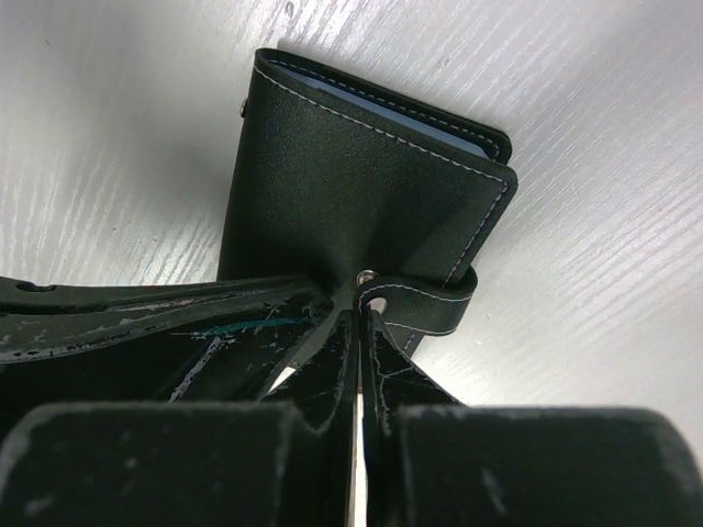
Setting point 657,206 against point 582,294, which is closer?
point 657,206

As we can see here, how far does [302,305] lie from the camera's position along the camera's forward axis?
0.15m

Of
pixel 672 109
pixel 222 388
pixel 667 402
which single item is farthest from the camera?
pixel 667 402

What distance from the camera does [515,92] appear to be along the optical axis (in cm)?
12.3

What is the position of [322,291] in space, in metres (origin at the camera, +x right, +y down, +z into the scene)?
(-0.009, 0.009, 0.156)

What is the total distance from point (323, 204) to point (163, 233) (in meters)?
0.08

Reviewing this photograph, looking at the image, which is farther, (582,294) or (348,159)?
(582,294)

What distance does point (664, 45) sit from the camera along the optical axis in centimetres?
10.9

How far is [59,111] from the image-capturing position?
0.533 feet

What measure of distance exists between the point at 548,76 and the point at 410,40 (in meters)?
0.04

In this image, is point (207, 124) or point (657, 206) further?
point (207, 124)

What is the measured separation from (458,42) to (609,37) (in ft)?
0.12

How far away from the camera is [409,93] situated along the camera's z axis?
13.0 centimetres

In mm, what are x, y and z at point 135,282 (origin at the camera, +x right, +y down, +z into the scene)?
(-90, 8, 201)

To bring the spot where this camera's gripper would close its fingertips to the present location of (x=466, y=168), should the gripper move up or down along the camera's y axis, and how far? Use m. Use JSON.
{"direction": "up", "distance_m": 0.042}

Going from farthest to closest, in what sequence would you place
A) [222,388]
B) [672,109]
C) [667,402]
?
[667,402], [222,388], [672,109]

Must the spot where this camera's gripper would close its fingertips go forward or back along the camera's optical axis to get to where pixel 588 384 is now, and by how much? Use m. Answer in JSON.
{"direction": "forward", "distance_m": 0.020}

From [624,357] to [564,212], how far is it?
61 millimetres

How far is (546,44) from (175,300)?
117 mm

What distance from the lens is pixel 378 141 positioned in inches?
4.91

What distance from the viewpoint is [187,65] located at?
14.2 centimetres

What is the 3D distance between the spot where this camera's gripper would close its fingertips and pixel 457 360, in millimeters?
52

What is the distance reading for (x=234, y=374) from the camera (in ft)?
0.46

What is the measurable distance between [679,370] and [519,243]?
7.4 cm

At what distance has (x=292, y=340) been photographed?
14.8 centimetres

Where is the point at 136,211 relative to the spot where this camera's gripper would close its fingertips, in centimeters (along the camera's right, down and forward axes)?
(-8.2, -3.7, 2.9)

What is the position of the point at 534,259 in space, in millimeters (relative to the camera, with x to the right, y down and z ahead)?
(58, -1, 148)
